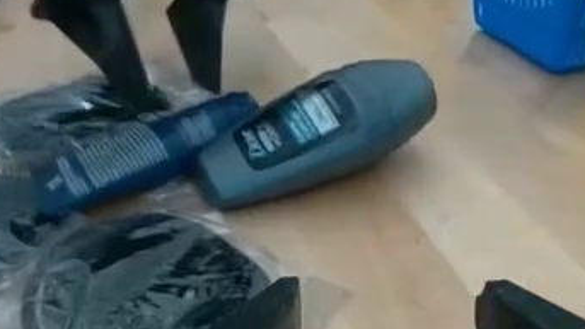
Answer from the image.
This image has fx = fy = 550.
Prompt: Is the spot at (357, 244) or the spot at (14, 319) the nearer one? Answer in a sentence.
Response: That's the spot at (14, 319).

Prompt: Which one is closer up, the spot at (454, 326) or the grey bottle at (323, 125)? Answer in a sentence.
Response: The nearer one is the spot at (454, 326).

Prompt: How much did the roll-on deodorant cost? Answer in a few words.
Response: Can't tell from the photo.

Prompt: Quick check: how far is the spot at (326, 98) from the grey bottle at (323, 125)? Tell me briefly.
Response: Estimated: 0.013 m.

Prompt: Depth to the spot at (326, 169), please. Answer in a sentence.
Response: The camera is 0.235 m from the spot at (326, 169).

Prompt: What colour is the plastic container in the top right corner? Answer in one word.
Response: Blue

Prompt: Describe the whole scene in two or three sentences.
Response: A grey roll-on deodorant lies on its side on a light wooden surface, with its end against a dark blue tube-like item with pale print. To the left and below are dark items in clear plastic wrapping, and part of a plastic container shows in the top right corner. Dark gripper parts show at the bottom edge, and two black pointed shapes come down from the top.

